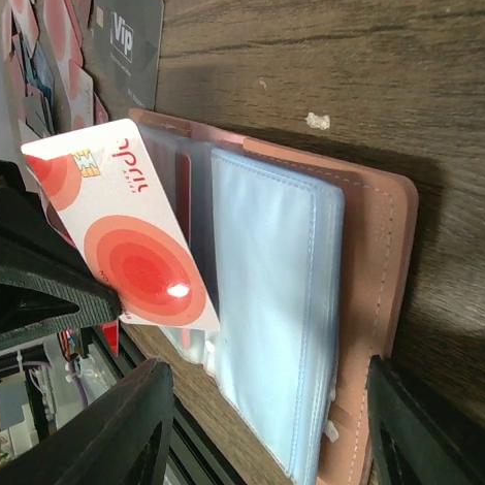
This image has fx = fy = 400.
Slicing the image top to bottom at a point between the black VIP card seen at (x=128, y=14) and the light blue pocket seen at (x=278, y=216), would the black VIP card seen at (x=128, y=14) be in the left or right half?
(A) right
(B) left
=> B
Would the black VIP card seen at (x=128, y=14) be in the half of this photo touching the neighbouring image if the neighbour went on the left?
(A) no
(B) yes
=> B
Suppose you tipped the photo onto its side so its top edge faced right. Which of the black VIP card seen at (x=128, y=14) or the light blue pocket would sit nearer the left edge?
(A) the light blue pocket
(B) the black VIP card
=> A
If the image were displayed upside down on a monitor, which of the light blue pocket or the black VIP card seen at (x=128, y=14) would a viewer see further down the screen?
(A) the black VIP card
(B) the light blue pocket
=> A
